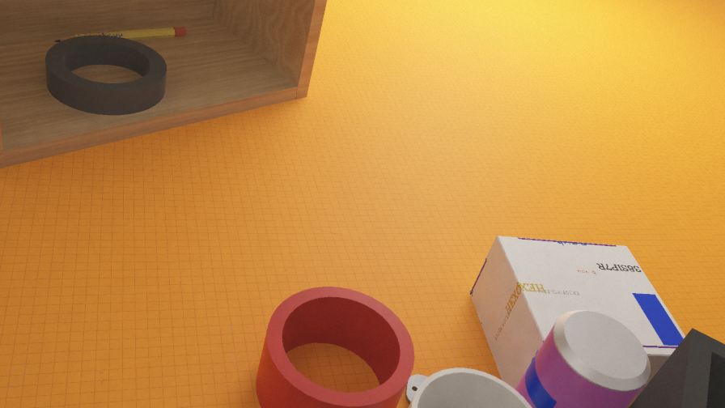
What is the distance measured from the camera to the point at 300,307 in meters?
0.448

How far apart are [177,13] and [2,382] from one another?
19.37 inches

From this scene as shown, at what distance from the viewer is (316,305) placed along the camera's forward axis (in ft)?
1.505

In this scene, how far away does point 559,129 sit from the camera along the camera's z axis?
0.834m

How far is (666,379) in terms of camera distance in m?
0.406

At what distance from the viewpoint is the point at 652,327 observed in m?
0.484

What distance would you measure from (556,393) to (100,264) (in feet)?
1.074

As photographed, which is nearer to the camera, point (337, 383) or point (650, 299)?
point (337, 383)

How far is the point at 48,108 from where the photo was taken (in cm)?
59.9

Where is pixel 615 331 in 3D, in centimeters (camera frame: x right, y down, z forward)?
(13.6, 6.8, 36.7)

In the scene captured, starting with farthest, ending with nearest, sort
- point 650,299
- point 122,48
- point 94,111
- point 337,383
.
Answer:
point 122,48 → point 94,111 → point 650,299 → point 337,383

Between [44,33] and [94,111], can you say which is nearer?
[94,111]

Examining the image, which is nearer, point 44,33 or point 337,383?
point 337,383

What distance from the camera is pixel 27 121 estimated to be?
57.8 centimetres

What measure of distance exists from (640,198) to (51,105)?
60.4 cm

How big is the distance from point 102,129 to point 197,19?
0.259 meters

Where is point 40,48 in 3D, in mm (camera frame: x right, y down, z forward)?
(-317, -152, 671)

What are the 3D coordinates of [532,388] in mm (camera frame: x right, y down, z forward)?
(93, 101, 373)

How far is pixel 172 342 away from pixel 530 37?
2.595ft

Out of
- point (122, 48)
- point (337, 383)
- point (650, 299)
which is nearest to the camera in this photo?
point (337, 383)

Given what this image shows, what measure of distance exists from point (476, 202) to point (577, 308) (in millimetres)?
207

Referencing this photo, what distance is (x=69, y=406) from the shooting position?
0.405m

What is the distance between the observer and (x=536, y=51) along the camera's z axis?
3.328 ft
